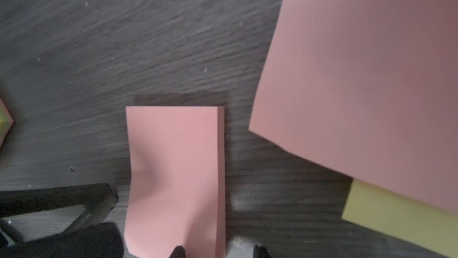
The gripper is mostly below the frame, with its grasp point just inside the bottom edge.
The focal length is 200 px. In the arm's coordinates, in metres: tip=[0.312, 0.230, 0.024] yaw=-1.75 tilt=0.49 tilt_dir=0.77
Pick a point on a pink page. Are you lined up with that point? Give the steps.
Pink page: pixel (390, 95)
Where the gripper would land: (224, 256)
Offset right in the picture: about 0.057 m
Offset up in the picture: about 0.069 m
Picture right, in the arm's axes = (cos(yaw), sin(yaw)) = (cos(-1.75), sin(-1.75)) = (-0.178, -0.984)
Picture up, in the arm's axes = (-sin(yaw), cos(yaw)) = (0.984, -0.178)
Move = offset right * picture right + offset up * picture up = 0.057 * (-0.178, -0.984) + 0.069 * (0.984, -0.178) = (0.058, -0.068) m
Target = tip + move = (0.312, 0.230) + (0.058, -0.068) = (0.370, 0.162) m
Distance to move = sqrt(0.058^2 + (-0.068)^2) = 0.089 m
Lined up (within 0.02 m)? 0.089 >= 0.02, so no
